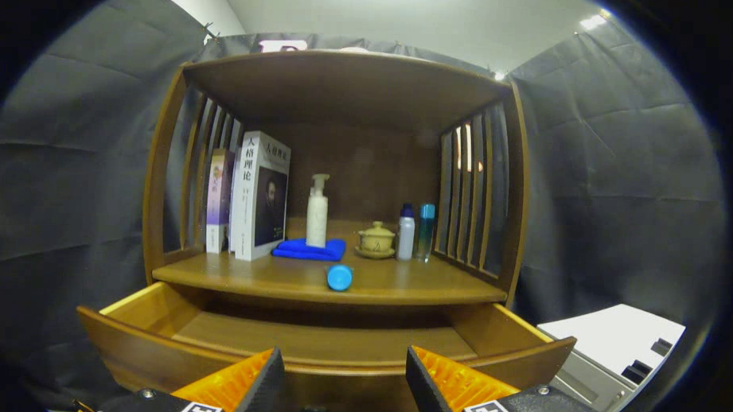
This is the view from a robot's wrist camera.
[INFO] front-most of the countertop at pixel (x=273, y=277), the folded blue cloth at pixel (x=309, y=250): the countertop
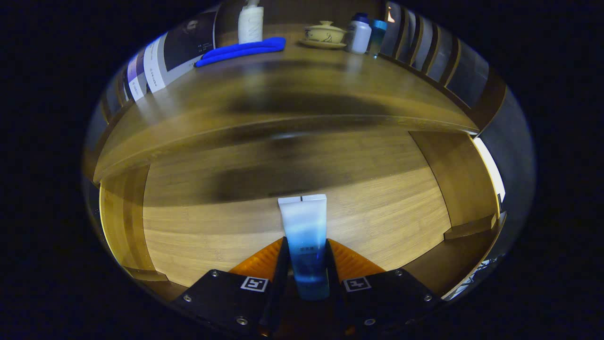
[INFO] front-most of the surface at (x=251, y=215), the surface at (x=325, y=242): the surface at (x=325, y=242)
